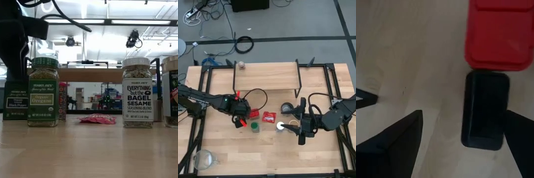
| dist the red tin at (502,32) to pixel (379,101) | 0.178 m. |
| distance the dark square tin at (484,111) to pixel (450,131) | 0.102 m. |
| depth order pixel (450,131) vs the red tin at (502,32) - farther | Pixel (450,131). |
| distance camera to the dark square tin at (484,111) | 0.113 m. |
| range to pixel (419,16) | 0.199 m. |
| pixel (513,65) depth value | 0.108 m. |
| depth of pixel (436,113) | 0.206 m. |
